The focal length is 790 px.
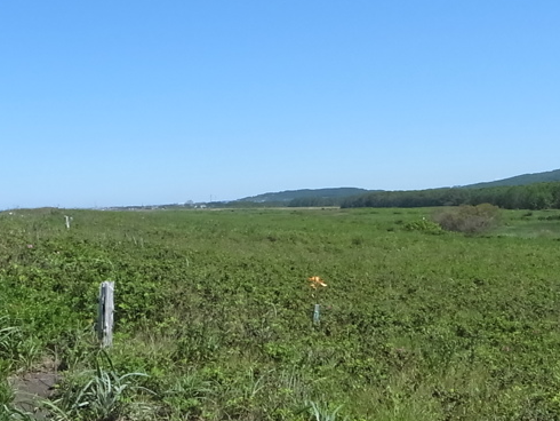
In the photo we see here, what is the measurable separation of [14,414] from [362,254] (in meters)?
23.6

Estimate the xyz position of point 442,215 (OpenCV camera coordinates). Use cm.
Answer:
(1037, 35, 5185)

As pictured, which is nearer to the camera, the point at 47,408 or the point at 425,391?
the point at 47,408

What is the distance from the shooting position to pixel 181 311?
11.2 m

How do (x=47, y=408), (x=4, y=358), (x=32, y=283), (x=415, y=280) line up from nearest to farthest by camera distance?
1. (x=47, y=408)
2. (x=4, y=358)
3. (x=32, y=283)
4. (x=415, y=280)

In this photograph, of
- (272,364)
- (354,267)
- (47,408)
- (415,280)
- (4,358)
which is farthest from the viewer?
(354,267)

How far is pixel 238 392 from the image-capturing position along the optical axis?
696cm

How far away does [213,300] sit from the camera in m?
12.7

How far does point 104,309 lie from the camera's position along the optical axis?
334 inches

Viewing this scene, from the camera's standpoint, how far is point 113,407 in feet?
20.1

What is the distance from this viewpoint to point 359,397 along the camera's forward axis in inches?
320

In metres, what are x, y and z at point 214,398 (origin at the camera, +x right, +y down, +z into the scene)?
(-0.57, 1.61, 6.75)

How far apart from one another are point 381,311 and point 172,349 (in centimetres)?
624

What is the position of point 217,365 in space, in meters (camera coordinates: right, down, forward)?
(-0.64, 1.59, 8.10)

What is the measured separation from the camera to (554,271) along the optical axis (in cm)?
2365

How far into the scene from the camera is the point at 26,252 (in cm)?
1579

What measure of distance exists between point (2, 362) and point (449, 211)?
47847 millimetres

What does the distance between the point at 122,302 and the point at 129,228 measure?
2580cm

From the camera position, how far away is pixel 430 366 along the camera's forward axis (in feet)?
33.3

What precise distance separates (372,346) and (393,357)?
605 mm

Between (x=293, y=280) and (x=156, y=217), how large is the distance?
38916 millimetres

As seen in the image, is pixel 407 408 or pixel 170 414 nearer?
pixel 170 414

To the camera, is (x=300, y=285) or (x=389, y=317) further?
(x=300, y=285)
